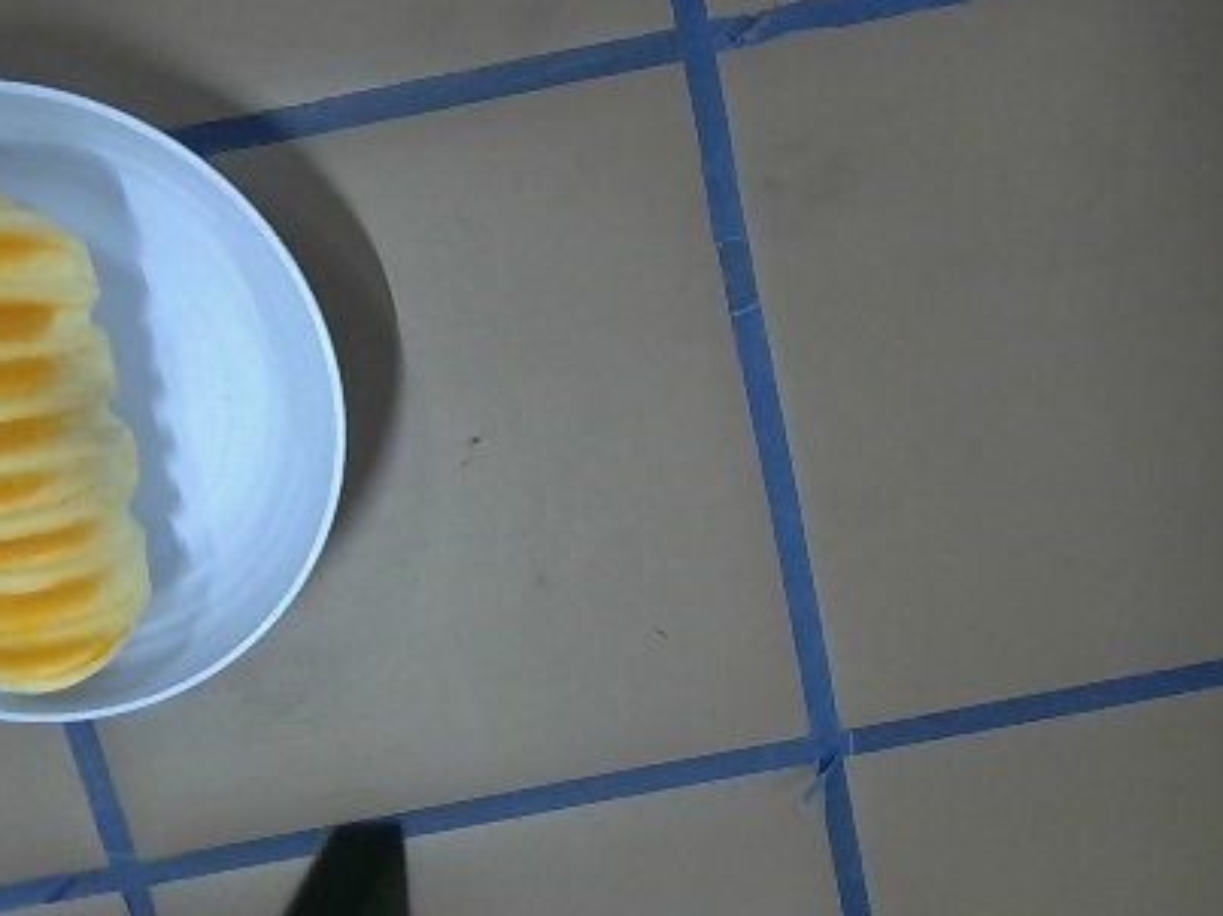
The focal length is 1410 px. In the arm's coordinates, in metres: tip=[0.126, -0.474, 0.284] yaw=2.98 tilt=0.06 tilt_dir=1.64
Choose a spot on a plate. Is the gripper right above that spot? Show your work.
Plate: pixel (226, 371)
Spot straight below the gripper: (748, 366)
Error right in the picture: about -0.165 m
Error up in the picture: about 0.004 m
Picture right, in the arm's axes = (cos(yaw), sin(yaw)) = (cos(2.98), sin(2.98)) = (-0.987, 0.161)
Picture up, in the arm's axes = (-sin(yaw), cos(yaw)) = (-0.161, -0.987)
Move = error right * picture right + error up * picture up = -0.165 * (-0.987, 0.161) + 0.004 * (-0.161, -0.987) = (0.162, -0.031) m
Goal = tip + move = (0.126, -0.474) + (0.162, -0.031) = (0.288, -0.505) m
Length of the move = sqrt(0.162^2 + (-0.031)^2) = 0.165 m
Lined up (within 0.02 m)? 0.165 >= 0.02, so no
